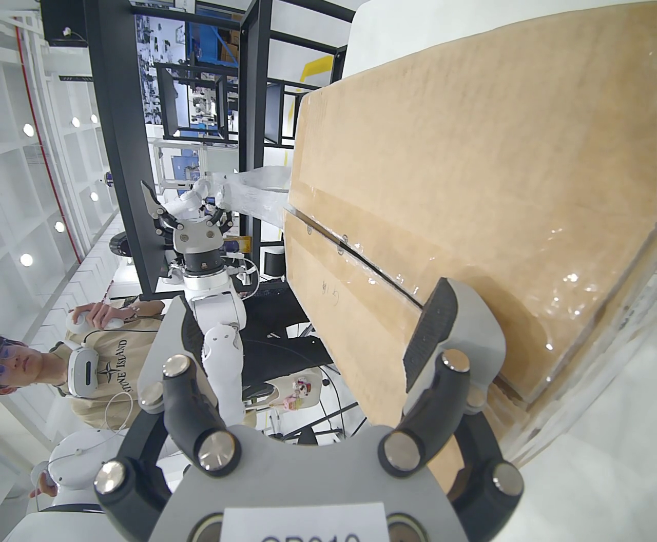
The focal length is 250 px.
| the point at <281, 312> observed depth (cm) | 93.8 |
| depth reading for the point at <330, 225> (cm) | 21.0 |
| the point at <583, 328> camera depth (cm) | 6.5 |
| the point at <252, 148> observed depth (cm) | 67.3 |
| spatial distance the point at <538, 399> to the point at <583, 328> (cm) | 2.9 |
| the point at <538, 399> range from camera (cm) | 7.8 |
| depth at the point at <516, 432> (cm) | 8.3 |
| the point at <257, 195> depth value (cm) | 36.7 |
